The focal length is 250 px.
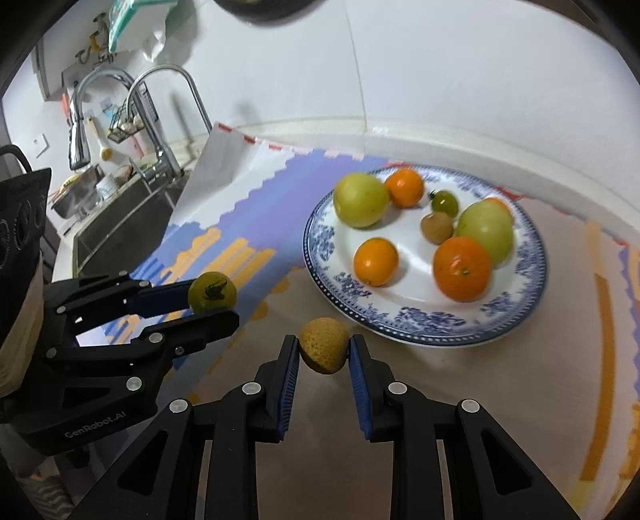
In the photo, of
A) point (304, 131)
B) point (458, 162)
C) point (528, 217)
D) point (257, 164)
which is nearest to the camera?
point (528, 217)

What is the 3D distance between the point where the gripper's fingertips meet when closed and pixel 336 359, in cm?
2.5

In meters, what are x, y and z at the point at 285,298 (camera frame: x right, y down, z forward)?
(-0.030, 0.018, 0.187)

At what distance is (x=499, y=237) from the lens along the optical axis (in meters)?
0.139

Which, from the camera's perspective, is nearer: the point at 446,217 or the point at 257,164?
the point at 446,217

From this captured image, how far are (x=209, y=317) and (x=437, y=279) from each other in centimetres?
13.6

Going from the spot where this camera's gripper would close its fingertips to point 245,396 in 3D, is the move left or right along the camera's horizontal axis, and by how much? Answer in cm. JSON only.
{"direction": "left", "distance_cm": 2.7}

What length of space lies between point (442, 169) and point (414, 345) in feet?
0.701

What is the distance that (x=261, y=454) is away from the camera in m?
0.114

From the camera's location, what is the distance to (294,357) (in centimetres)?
10.0

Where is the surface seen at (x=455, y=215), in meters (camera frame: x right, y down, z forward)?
(0.119, -0.054, 0.195)

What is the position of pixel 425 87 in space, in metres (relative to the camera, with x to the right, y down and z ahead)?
(0.114, -0.211, 0.200)

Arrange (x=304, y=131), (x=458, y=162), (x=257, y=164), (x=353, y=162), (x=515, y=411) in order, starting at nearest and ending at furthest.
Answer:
(x=515, y=411)
(x=458, y=162)
(x=353, y=162)
(x=304, y=131)
(x=257, y=164)

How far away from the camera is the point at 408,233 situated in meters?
0.204

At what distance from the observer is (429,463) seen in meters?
0.044

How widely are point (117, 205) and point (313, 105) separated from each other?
2.424 feet

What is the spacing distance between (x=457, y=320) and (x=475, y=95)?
237mm

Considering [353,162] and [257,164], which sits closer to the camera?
[353,162]

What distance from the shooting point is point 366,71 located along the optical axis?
8.60 inches

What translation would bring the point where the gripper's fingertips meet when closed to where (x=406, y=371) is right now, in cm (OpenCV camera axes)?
(4.8, 2.1, 0.4)

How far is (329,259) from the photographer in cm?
19.0

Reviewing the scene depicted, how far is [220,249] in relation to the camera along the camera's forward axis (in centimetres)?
24.5

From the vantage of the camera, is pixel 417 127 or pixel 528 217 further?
pixel 417 127

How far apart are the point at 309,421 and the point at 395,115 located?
0.324 m

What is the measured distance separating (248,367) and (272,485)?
3.20 inches

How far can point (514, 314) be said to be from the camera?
124 mm

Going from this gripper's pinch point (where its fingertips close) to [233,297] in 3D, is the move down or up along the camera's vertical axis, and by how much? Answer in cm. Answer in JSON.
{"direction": "up", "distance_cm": 2.4}
